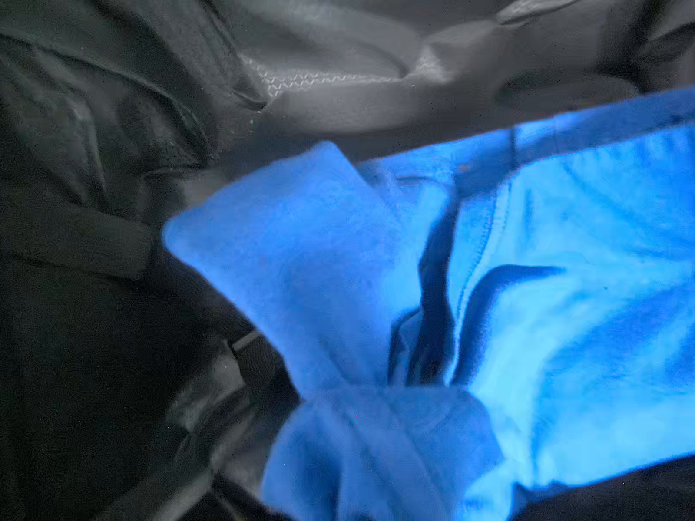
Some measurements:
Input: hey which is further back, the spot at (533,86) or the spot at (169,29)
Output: The spot at (533,86).
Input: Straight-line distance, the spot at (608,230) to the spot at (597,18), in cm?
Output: Around 18.1 centimeters.
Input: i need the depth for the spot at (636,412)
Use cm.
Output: Around 10.0 centimeters.
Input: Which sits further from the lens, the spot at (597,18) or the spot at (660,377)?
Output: The spot at (597,18).
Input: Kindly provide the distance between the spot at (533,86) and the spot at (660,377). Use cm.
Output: Around 18.6 centimeters.
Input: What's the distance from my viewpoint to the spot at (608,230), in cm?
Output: Around 10.8 centimeters.
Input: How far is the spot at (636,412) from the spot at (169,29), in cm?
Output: Around 24.5 centimeters.
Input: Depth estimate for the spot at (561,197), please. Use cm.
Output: Around 10.8 centimeters.
